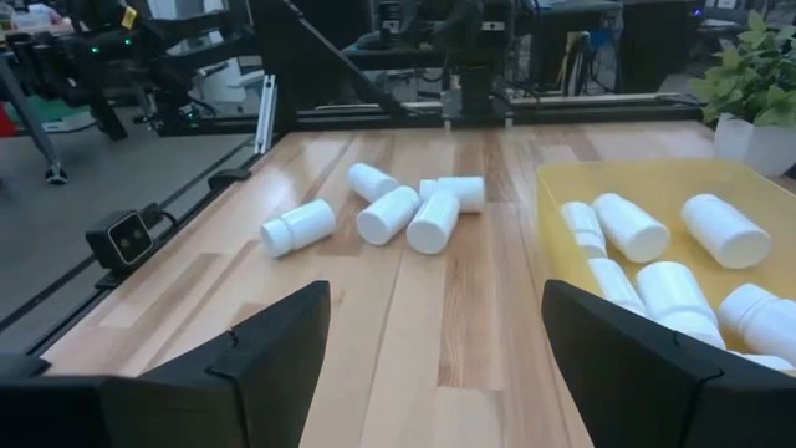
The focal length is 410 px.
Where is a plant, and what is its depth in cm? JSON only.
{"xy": [748, 87], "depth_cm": 44.6}
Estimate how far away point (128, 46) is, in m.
0.707
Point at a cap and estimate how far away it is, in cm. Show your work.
Pixel: (277, 238)
Opposite edges: (271, 220), (282, 254)
Size in pixels = sqrt((282 - 271)^2 + (254 - 220)^2) = 36 px
Real size: about 3.6 cm
Depth = focal length * real size / size in pixels = 410 * 3.6 / 36 = 41.0 cm
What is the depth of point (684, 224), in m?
0.394
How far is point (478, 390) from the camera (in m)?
0.266
